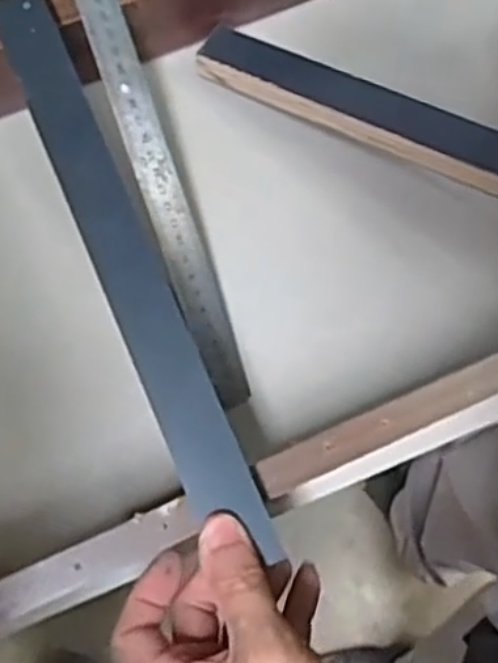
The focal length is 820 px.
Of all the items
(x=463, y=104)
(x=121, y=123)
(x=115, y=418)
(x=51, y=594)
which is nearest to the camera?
(x=51, y=594)

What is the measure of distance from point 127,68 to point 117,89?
0.047 ft

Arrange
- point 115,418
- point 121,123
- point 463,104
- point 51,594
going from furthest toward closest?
point 463,104, point 115,418, point 121,123, point 51,594

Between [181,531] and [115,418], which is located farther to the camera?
[115,418]

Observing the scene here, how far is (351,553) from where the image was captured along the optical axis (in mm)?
1270

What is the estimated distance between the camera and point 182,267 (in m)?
0.453

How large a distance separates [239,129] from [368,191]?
0.092 m

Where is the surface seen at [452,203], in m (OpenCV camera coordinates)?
(0.127, -0.081, 0.514)

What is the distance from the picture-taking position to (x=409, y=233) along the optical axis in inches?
20.47

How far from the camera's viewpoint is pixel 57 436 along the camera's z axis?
477mm

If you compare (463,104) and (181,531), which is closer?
(181,531)

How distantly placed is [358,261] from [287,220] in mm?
52

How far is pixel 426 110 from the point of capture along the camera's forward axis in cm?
46.5

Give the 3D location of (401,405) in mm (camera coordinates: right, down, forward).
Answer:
(75, 35, 415)

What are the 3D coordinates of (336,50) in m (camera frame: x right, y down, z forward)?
(0.058, -0.187, 0.533)

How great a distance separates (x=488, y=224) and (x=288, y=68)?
0.156 meters

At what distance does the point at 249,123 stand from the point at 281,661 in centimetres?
32.1

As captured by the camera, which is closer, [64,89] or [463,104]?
[64,89]

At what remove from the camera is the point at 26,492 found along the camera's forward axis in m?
0.470

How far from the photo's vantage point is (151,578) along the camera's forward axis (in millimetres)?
401

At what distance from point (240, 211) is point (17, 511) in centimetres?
22.5

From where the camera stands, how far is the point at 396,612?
124.0cm

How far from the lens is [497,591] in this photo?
65.3 centimetres
